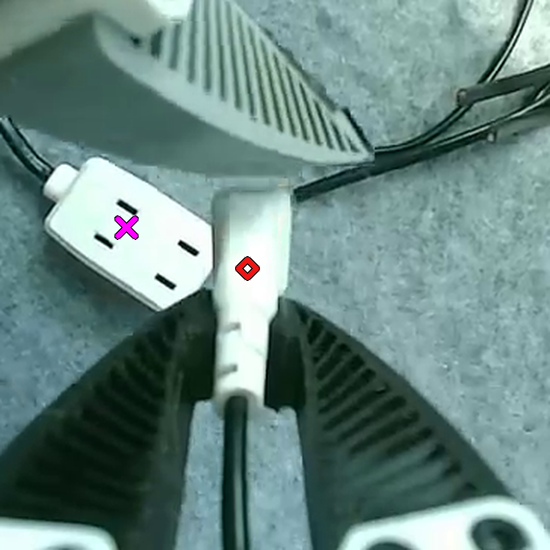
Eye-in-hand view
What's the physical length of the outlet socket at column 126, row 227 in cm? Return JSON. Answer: {"value_cm": 4.8}
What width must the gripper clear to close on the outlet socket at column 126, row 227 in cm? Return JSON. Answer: {"value_cm": 2.9}
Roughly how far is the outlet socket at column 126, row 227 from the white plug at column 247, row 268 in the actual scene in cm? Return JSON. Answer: {"value_cm": 8.8}
